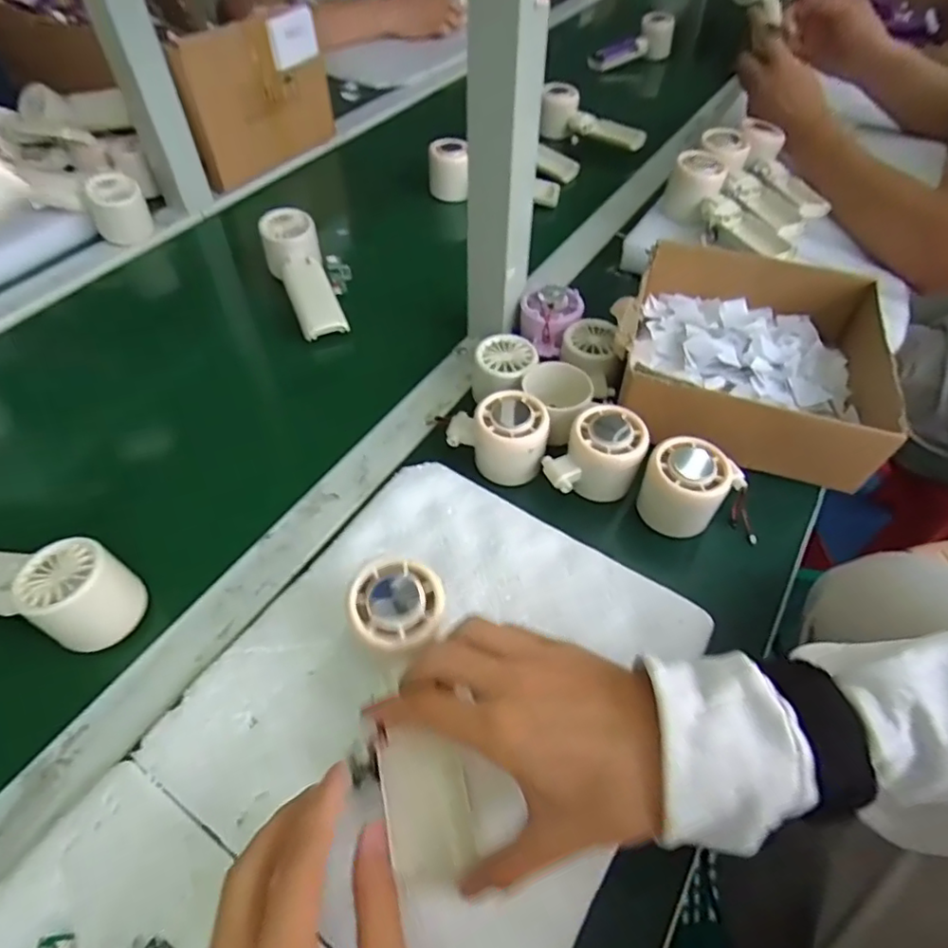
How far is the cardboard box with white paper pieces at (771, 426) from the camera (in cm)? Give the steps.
Opposite edges: (629, 348), (904, 406)
True size ≈ 24.2 cm
Size in pixels = √((904 − 629)² + (406 − 348)²) = 281 px
Focal length ≈ 590 px
Depth = focal length × true size / size in pixels = 590 × 24.2 / 281 = 50.8 cm
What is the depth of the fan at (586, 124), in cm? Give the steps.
Opposite edges: (540, 118), (646, 134)
True size ≈ 15.2 cm
Size in pixels = √((646 − 540)² + (134 − 118)²) = 107 px
Depth = focal length × true size / size in pixels = 590 × 15.2 / 107 = 83.8 cm
